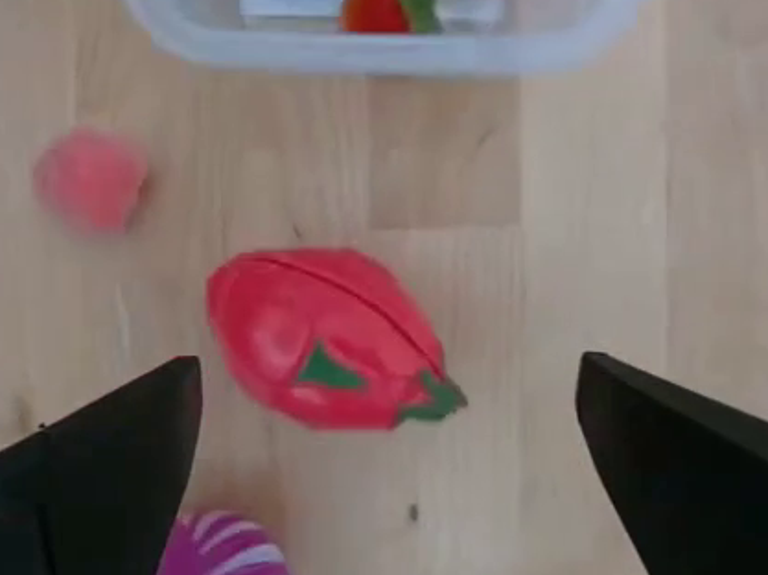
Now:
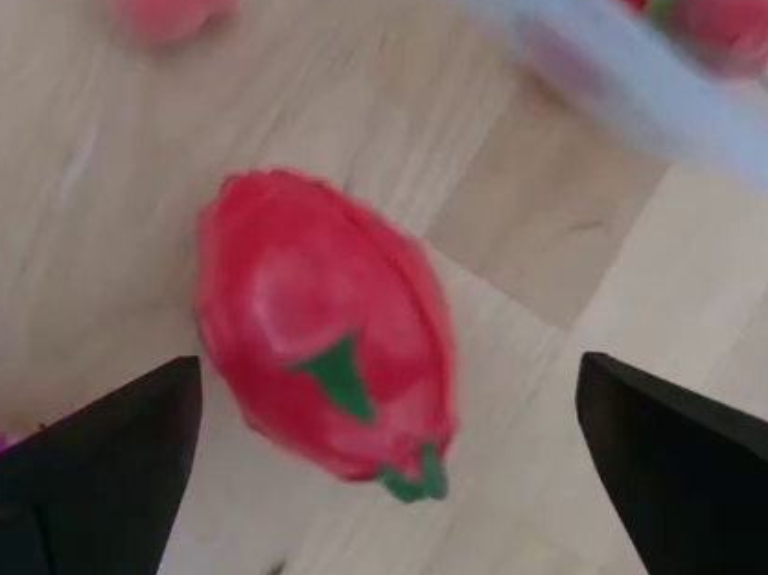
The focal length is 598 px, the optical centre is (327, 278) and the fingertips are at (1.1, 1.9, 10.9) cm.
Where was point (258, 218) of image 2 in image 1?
[234, 295]
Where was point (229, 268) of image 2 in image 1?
[236, 338]
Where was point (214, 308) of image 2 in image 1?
[242, 369]
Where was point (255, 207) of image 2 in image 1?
[228, 289]
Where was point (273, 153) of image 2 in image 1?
[234, 237]
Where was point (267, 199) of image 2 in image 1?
[233, 281]
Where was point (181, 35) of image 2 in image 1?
[129, 214]
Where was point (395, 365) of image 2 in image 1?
[361, 343]
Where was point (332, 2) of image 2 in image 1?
[207, 120]
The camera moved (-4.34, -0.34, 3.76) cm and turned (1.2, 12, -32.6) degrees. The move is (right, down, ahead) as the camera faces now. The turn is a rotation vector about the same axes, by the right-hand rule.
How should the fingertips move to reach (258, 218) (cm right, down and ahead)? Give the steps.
Match in image 1: (234, 295)
Lens distortion: small
Without the rotation = (234, 295) rotated by (-1.2, -12, 32.6) degrees = (109, 216)
Disparity in x = 109 - 258 = -149 px
Pixels from centre = 109 - 327 = -218 px
Depth = (focal length * move right - pixels from centre * move ahead) / disparity = (598 * (-4.34) - (-218) * 3.76) / (-149) = (-2595.32 - (-819.68)) / (-149) = -1775.64 / (-149) = 11.9 cm
Right of the camera = (x - centre x) * depth / focal length = (258 - 327) * 11.9 / 598 = -1.4 cm
Down from the camera = (y - centre y) * depth / focal length = (218 - 278) * 11.9 / 598 = -1.2 cm
Offset = (right, down, depth) - fingertips = (-1.4, -1.2, 11.9) - (1.1, 1.9, 10.9) = (-2.5, -3.1, 1.0) cm
Would the fingertips close on that exact spot? no
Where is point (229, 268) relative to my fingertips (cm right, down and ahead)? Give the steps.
Match in image 1: (236, 338)
Lens distortion: small
Without the rotation = (236, 338) rotated by (-1.2, -12, 32.6) degrees = (85, 256)
Disparity in x = 85 - 229 = -144 px
Pixels from centre = 85 - 327 = -242 px
Depth = (focal length * move right - pixels from centre * move ahead) / disparity = (598 * (-4.34) - (-242) * 3.76) / (-144) = (-2595.32 - (-909.92)) / (-144) = -1685.4 / (-144) = 11.7 cm
Right of the camera = (x - centre x) * depth / focal length = (229 - 327) * 11.7 / 598 = -1.9 cm
Down from the camera = (y - centre y) * depth / focal length = (268 - 278) * 11.7 / 598 = -0.2 cm
Offset = (right, down, depth) - fingertips = (-1.9, -0.2, 11.7) - (1.1, 1.9, 10.9) = (-3.0, -2.1, 0.8) cm
Would the fingertips close on that exact spot? maybe
